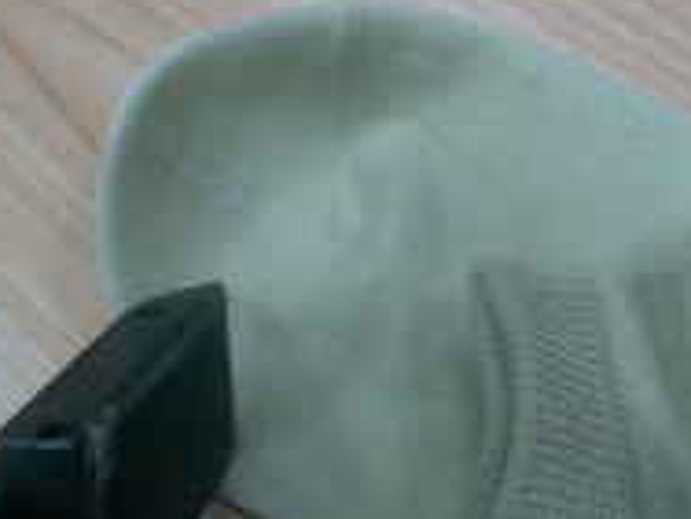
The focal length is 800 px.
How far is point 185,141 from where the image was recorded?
0.102 metres

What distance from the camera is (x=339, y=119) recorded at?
105 millimetres

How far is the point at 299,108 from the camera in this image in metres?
0.104

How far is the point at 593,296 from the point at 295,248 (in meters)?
0.037

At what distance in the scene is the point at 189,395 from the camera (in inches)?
3.15

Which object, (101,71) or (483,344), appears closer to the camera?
(483,344)

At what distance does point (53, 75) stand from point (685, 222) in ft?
0.327

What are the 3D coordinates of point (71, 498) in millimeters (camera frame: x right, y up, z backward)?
(-21, -19, -63)

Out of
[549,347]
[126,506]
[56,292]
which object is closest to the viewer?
[126,506]

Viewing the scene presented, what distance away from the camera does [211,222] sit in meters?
0.102

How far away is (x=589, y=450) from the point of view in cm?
8.3

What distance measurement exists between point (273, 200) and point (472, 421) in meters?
0.038

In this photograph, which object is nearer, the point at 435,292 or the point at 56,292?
the point at 435,292

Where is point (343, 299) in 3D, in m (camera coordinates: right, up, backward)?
(0.000, -0.005, -0.097)

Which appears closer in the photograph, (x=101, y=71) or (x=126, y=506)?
(x=126, y=506)

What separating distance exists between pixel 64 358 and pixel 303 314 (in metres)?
0.037

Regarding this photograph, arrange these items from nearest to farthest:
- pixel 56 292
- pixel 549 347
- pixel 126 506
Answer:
pixel 126 506 → pixel 549 347 → pixel 56 292

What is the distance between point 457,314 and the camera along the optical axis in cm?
9.4

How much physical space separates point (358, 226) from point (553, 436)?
0.035 m

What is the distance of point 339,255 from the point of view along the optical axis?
99 millimetres

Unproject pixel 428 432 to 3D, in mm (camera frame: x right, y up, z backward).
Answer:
(10, -20, -89)

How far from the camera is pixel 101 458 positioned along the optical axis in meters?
0.064
